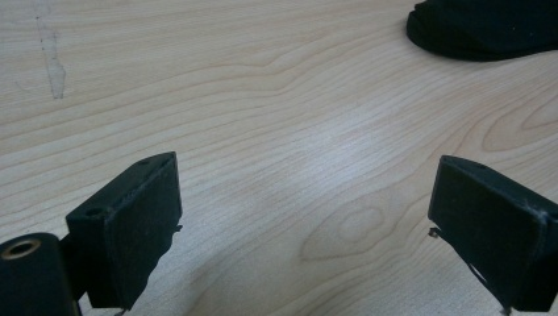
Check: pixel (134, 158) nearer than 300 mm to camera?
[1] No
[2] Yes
2
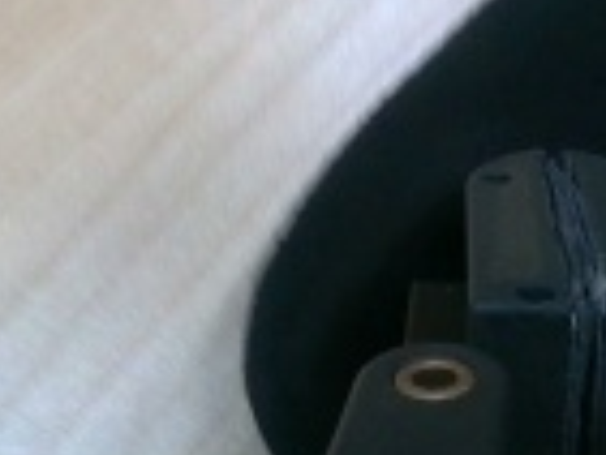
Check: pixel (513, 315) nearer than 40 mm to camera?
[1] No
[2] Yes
1
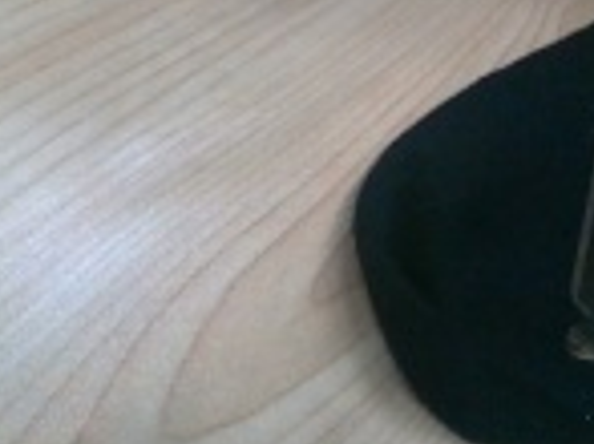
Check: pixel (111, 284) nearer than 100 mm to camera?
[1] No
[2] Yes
1
